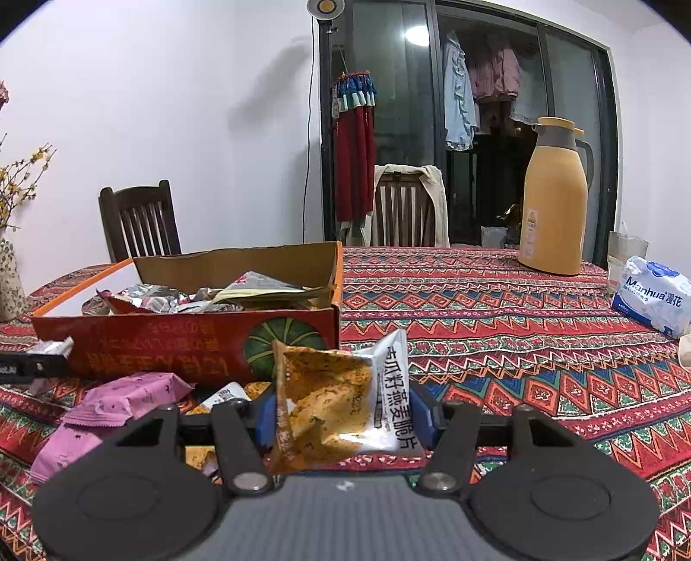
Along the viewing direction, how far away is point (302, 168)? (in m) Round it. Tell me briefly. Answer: It's about 1.8 m away.
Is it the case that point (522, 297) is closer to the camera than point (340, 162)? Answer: yes
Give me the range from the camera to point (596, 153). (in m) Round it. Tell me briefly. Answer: About 1.7 m from the camera.
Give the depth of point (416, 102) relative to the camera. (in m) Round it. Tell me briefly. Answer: I'd say 1.7 m.
